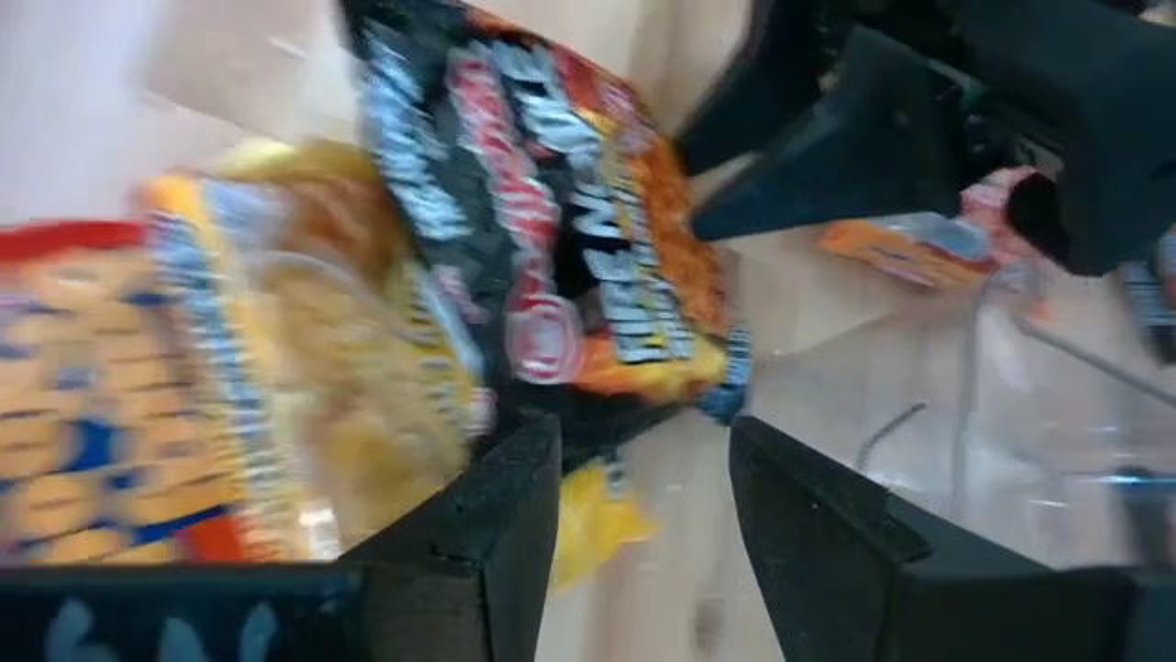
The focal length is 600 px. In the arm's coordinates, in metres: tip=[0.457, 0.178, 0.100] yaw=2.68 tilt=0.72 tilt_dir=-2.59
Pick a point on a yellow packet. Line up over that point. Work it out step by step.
Yellow packet: pixel (315, 385)
Going straight down, the gripper lands at: (499, 461)
Gap right in the picture ≈ -0.058 m
Gap up in the picture ≈ 0.015 m
Picture right, in the arm's axes = (cos(yaw), sin(yaw)) = (cos(2.68), sin(2.68)) = (-0.895, 0.445)
Picture up, in the arm's axes = (-sin(yaw), cos(yaw)) = (-0.445, -0.895)
Move = gap right × picture right + gap up × picture up = -0.058 × (-0.895, 0.445) + 0.015 × (-0.445, -0.895) = (0.045, -0.039) m
New position = tip + move = (0.457, 0.178) + (0.045, -0.039) = (0.502, 0.139) m
Length of the move = √(0.045² + (-0.039)²) = 0.060 m
Already lined up (within 0.02 m)? 0.060 ≥ 0.02, so no
